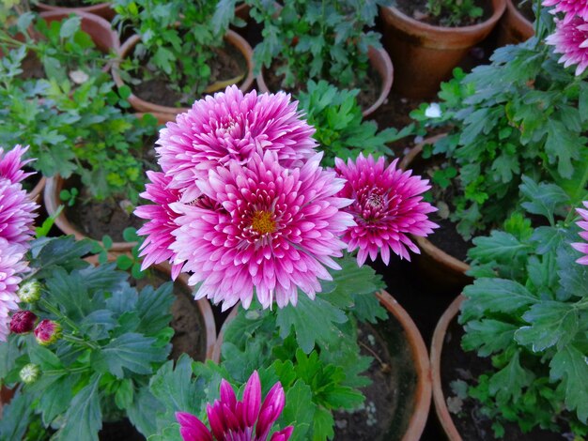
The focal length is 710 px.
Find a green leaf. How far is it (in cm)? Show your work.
Location: (128, 355)
Opposite edges: (91, 360), (167, 349)
Apparent size = √((167 − 91)² + (360 − 349)²) = 77 px
Actual size ≈ 6.7 cm
Depth = focal length × actual size ÷ apparent size = 710 × 6.7 ÷ 77 = 61.8 cm
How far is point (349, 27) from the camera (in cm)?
88.7
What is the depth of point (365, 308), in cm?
67.6
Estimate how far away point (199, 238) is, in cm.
50.4
